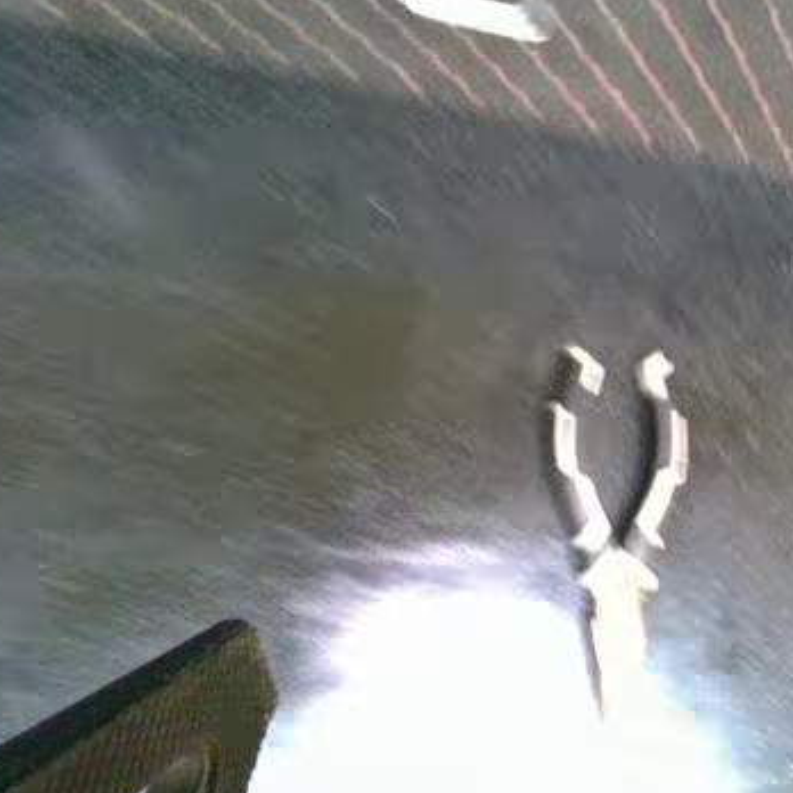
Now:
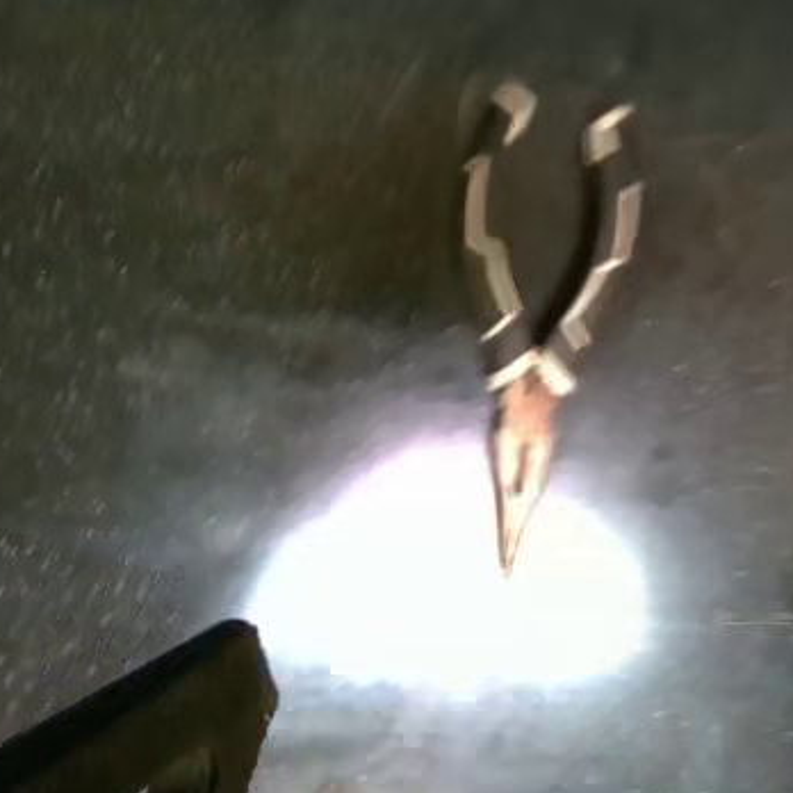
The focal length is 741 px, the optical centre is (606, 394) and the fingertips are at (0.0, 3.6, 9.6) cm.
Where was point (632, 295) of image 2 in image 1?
[689, 494]
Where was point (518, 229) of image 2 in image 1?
[594, 451]
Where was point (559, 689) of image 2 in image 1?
out of view
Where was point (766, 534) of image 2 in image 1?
out of view
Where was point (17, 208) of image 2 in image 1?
[207, 484]
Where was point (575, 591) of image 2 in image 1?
[668, 758]
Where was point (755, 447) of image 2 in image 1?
out of view
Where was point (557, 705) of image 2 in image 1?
out of view
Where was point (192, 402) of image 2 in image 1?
[343, 626]
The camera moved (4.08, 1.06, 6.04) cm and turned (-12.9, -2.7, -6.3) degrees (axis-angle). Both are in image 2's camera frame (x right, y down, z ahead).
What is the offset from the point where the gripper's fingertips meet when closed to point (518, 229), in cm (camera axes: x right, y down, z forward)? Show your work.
Same point in image 1: (594, 451)
Lens distortion: small
With the camera's turn undone = (594, 451) rotated by (12.9, 2.7, 6.3) degrees = (632, 284)
Disparity in x = 632 − 518 = 114 px
Pixels from centre = 632 − 606 = 26 px
Depth = (focal length × move right − pixels from centre × move ahead) / disparity = (741 × 4.08 − 26 × 6.04) / 114 = (3023.28 − 157.04) / 114 = 2866.24 / 114 = 25.1 cm
Right of the camera = (x − centre x) × depth / focal length = (518 − 606) × 25.1 / 741 = -3.0 cm
Down from the camera = (y − centre y) × depth / focal length = (229 − 394) × 25.1 / 741 = -5.6 cm
Offset = (right, down, depth) − fingertips = (-3.0, -5.6, 25.1) − (0.0, 3.6, 9.6) = (-3.0, -9.2, 15.5) cm
Between the fingers? no
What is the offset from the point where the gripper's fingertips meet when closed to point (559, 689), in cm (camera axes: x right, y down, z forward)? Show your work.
Same point in image 1: out of view, so can't triangulate
Depth ≈ 28.0 cm
Right of the camera = (x − centre x) × depth / focal length = (559 − 606) × 28.0 / 741 = -1.8 cm
Down from the camera = (y − centre y) × depth / focal length = (689 − 394) × 28.0 / 741 = 11.1 cm
Offset = (right, down, depth) − fingertips = (-1.8, 11.1, 28.0) − (0.0, 3.6, 9.6) = (-1.8, 7.5, 18.4) cm
Between the fingers? no
